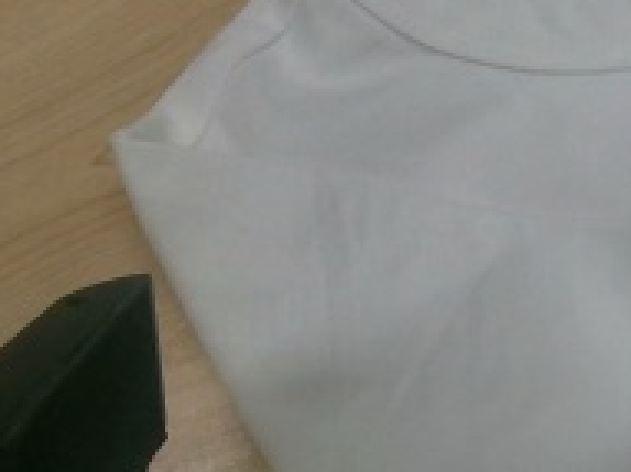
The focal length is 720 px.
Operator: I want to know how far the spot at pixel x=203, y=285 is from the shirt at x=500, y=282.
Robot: ~2.4in
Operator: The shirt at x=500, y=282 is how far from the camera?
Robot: ~5.6in
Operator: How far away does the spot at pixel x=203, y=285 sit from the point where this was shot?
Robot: ~5.8in
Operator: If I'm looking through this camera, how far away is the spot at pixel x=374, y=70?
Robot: ~6.4in
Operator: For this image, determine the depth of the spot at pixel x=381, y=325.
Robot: ~5.5in
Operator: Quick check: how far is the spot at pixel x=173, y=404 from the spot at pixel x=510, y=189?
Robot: ~3.2in
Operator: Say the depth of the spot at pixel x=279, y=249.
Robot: ~5.9in
